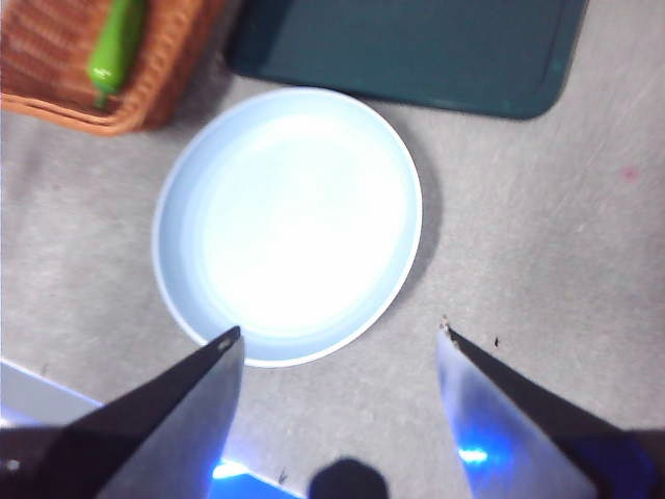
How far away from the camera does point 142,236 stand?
0.382 m

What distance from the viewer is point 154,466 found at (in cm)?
7.9

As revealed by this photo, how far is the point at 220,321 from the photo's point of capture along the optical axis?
345 millimetres

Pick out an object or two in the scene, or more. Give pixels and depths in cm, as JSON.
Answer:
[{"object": "dark green tray", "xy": [417, 47], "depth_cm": 34.9}, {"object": "basket", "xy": [171, 73], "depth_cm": 36.2}]

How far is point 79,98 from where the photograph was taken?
43.0cm

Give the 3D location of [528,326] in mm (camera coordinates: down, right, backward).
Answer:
(48, 114, -286)

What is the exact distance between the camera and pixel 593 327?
0.277 meters

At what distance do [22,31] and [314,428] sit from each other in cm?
41.7

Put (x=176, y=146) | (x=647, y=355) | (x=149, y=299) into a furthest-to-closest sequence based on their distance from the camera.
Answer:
1. (x=176, y=146)
2. (x=149, y=299)
3. (x=647, y=355)

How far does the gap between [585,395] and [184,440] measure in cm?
25.2

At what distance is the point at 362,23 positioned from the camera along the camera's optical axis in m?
0.368

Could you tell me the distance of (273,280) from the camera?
1.117 feet

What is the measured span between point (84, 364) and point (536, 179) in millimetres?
360

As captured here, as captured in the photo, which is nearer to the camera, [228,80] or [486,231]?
[486,231]

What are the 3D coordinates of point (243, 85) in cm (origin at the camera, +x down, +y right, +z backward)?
(-13.5, -8.1, -39.0)

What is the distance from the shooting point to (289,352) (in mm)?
320

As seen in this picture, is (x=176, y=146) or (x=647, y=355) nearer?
(x=647, y=355)

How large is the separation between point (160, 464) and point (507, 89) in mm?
316
